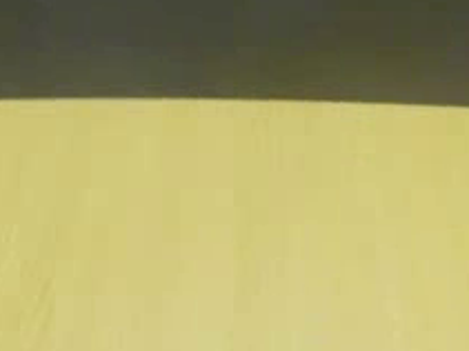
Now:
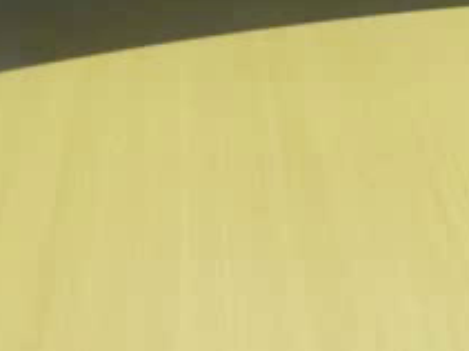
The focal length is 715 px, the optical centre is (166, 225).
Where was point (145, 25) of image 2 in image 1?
[313, 75]
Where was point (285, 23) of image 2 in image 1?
[461, 101]
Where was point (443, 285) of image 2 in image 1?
out of view
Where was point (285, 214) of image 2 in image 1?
out of view
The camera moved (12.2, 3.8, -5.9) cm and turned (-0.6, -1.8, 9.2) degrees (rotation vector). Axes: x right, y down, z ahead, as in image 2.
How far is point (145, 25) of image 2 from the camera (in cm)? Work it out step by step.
In image 1: (313, 75)
Lens distortion: too large to triangulate
Depth by eye: about 57.3 cm
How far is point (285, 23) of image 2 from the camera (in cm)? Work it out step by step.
In image 1: (461, 101)
Lens distortion: too large to triangulate
Depth by eye: about 55.3 cm
